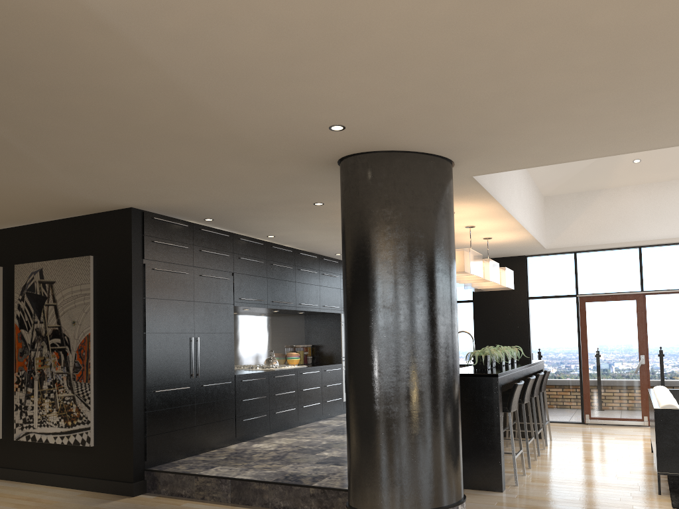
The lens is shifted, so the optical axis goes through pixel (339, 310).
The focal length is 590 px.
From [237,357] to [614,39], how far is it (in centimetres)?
635

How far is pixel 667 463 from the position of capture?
199 inches

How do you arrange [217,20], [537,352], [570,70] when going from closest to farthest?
1. [217,20]
2. [570,70]
3. [537,352]

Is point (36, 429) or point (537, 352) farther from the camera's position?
point (537, 352)

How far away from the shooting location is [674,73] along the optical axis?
3.01 meters

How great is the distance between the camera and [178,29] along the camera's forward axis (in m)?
2.47

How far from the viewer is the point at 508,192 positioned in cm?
629

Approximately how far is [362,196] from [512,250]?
18.1ft

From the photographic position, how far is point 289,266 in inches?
320

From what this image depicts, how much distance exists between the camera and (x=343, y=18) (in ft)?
7.92

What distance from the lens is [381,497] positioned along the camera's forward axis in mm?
4017

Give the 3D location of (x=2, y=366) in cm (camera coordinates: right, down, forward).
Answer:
(-367, 61, 638)

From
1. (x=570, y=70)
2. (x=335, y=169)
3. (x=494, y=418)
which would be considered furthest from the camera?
(x=494, y=418)

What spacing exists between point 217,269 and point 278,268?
4.30 feet

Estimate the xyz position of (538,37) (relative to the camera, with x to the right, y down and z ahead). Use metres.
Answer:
(0.89, -1.22, 2.61)

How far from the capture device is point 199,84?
300 cm

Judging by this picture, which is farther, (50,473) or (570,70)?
(50,473)

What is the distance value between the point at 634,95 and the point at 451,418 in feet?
7.69

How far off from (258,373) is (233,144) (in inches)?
155

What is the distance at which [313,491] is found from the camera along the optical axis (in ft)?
15.7

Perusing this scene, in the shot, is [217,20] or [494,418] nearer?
[217,20]

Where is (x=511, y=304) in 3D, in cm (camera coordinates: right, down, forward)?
(286, -10, 971)

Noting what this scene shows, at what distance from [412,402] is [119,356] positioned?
3040 mm
